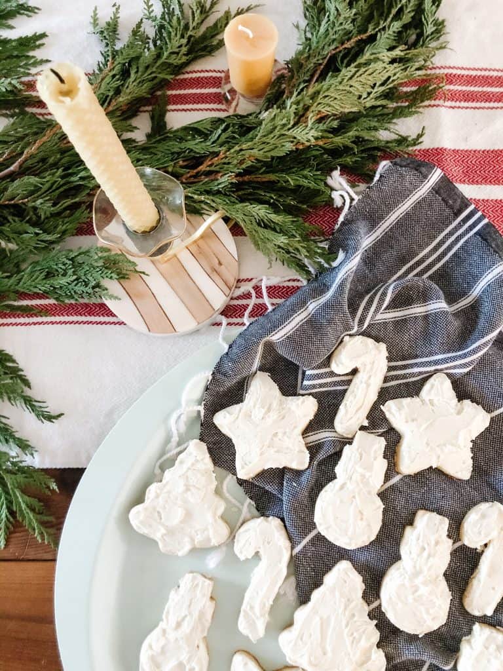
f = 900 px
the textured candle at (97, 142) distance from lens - 55.0 cm.
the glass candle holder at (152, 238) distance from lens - 65.6 cm.
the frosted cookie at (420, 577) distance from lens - 61.7 cm.
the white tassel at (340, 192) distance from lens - 68.8 cm.
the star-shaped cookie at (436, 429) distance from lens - 63.5 cm.
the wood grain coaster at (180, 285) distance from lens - 68.6 cm.
